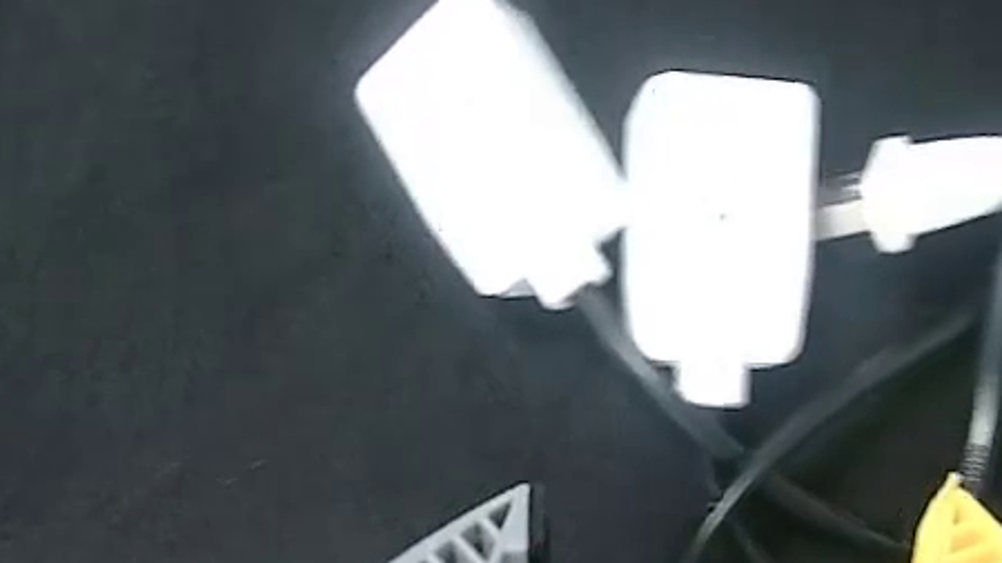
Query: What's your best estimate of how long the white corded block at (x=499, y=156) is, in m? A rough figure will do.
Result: 0.06 meters
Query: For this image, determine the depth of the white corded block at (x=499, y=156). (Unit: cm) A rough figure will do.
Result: 17 centimeters
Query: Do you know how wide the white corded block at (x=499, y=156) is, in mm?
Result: 34 millimeters
